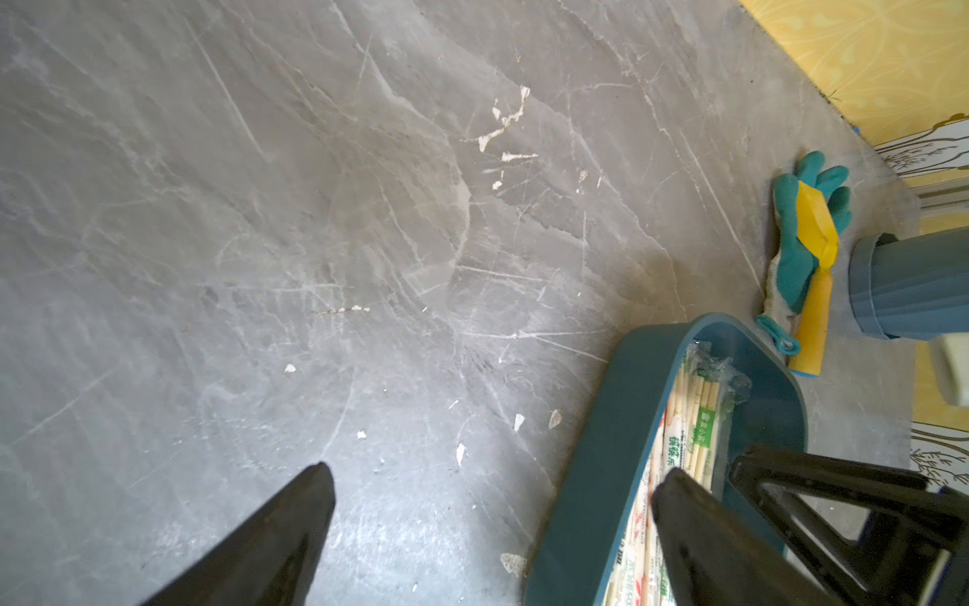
<question>Are my finger tips less than 40 inches off from the teal glove?</question>
<answer>yes</answer>
